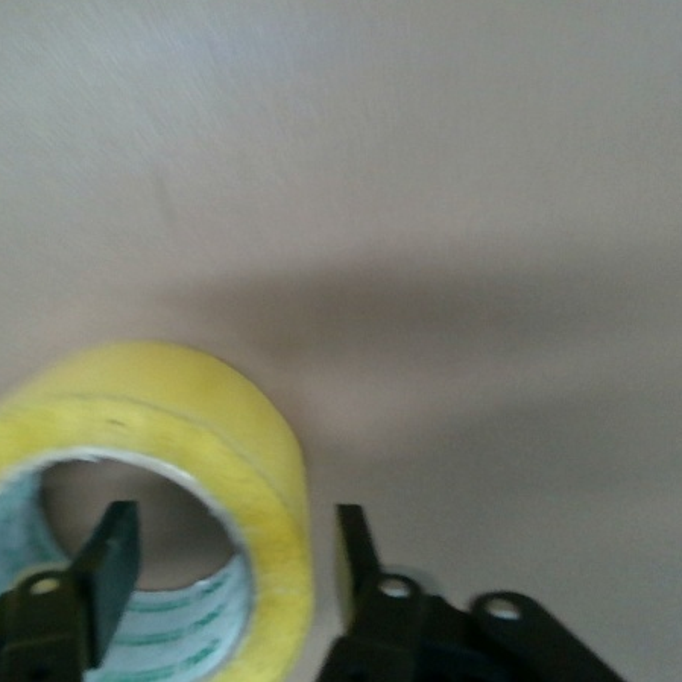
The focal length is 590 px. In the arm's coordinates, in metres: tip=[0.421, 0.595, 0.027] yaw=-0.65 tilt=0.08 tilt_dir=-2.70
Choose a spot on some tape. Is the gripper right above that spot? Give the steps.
Tape: at (164, 409)
Spot straight below the gripper: (239, 535)
Offset right in the picture ≈ -0.015 m
Offset up in the picture ≈ 0.044 m
Picture right, in the arm's axes = (cos(yaw), sin(yaw)) = (cos(-0.65), sin(-0.65)) = (0.796, -0.605)
Picture up, in the arm's axes = (-sin(yaw), cos(yaw)) = (0.605, 0.796)
Move = offset right × picture right + offset up × picture up = -0.015 × (0.796, -0.605) + 0.044 × (0.605, 0.796) = (0.015, 0.044) m
New position = tip + move = (0.421, 0.595) + (0.015, 0.044) = (0.436, 0.639) m
Length of the move = √(0.015² + 0.044²) = 0.046 m
Lined up (within 0.02 m)? 0.046 ≥ 0.02, so no
